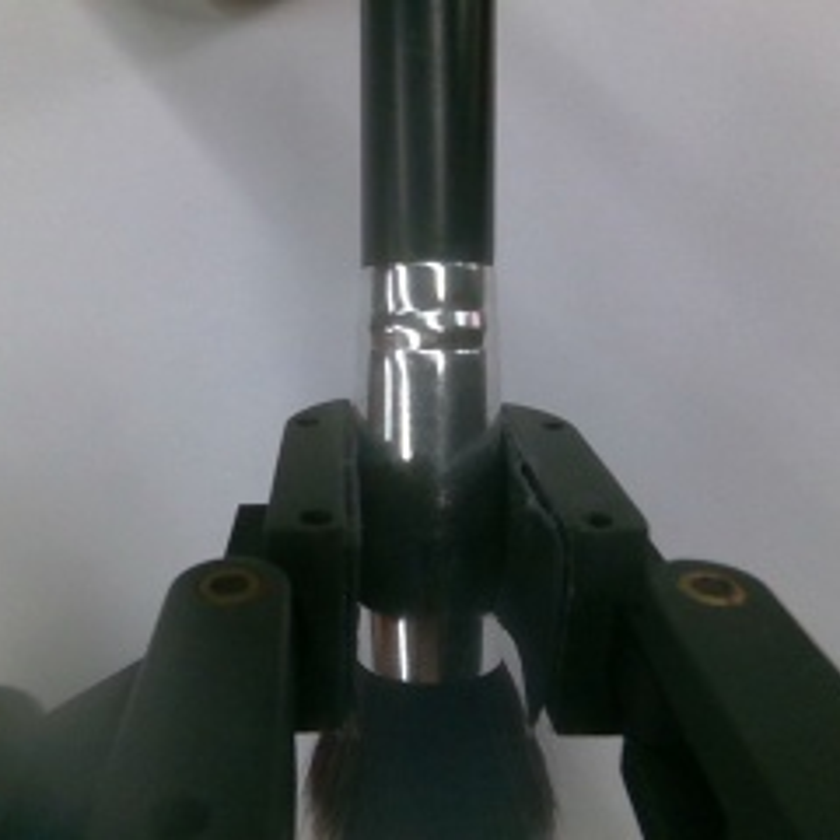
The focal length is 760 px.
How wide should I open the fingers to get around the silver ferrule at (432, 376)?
1.4 centimetres
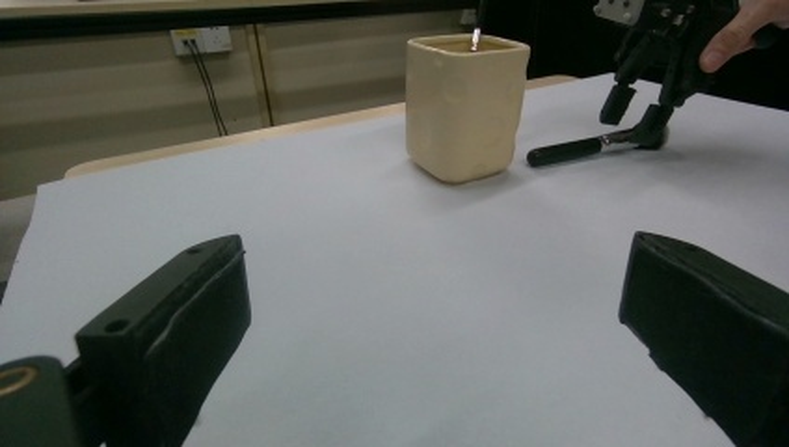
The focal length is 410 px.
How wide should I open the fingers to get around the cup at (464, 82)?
9.5 centimetres
